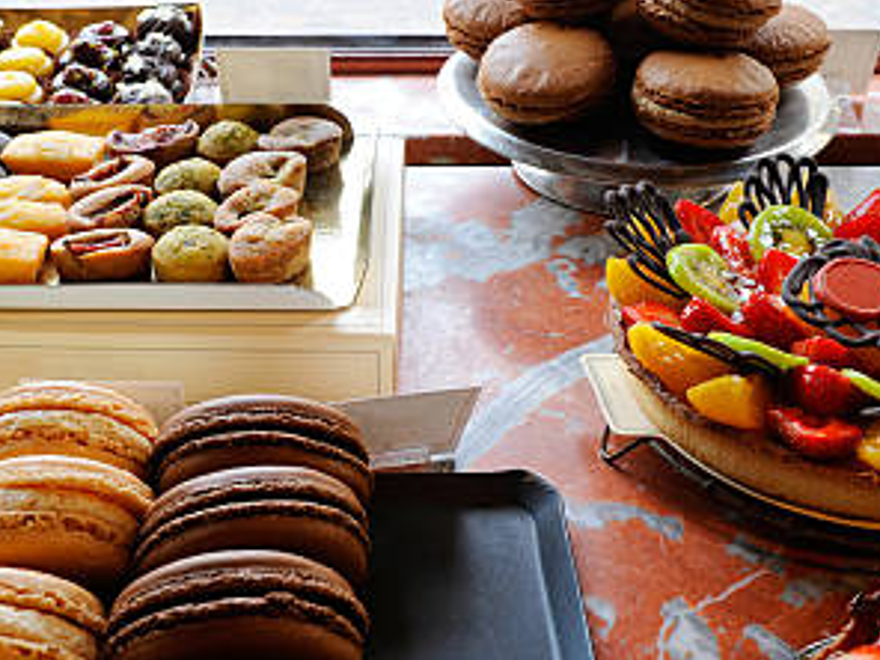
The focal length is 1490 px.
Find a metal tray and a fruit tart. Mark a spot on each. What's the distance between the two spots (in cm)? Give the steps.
Metal tray: pixel (628, 144), depth ~ 77.4 cm
Fruit tart: pixel (863, 349), depth ~ 55.5 cm
Offset across the image ~ 11.0 cm
Depth offset = 77.4 - 55.5 = 21.9 cm
Straight-line distance = sqrt(offset across the image**2 + depth offset**2) = sqrt(11.0**2 + 21.9**2) = 24.5 cm
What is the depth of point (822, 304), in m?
0.573
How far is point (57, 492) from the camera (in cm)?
48.4
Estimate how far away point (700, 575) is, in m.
0.575
